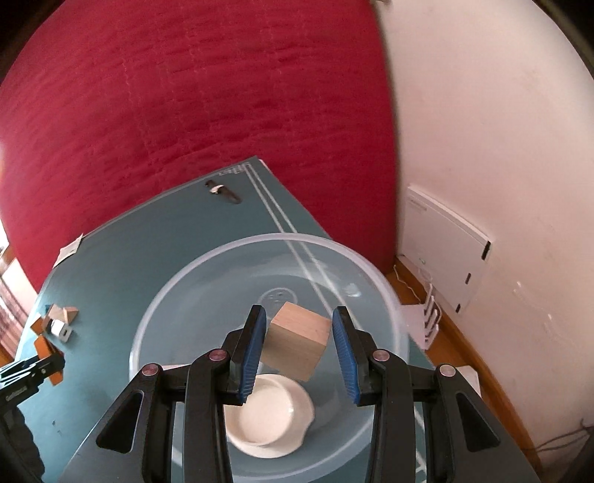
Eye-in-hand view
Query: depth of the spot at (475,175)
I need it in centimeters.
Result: 45.5 centimeters
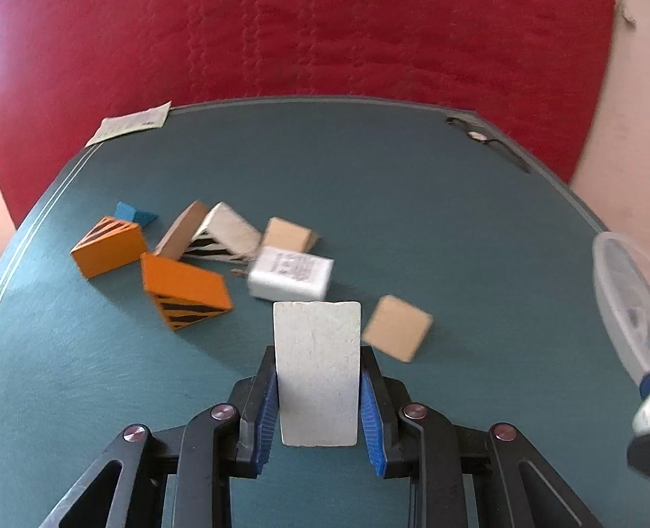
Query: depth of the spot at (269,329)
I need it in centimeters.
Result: 16.6 centimeters
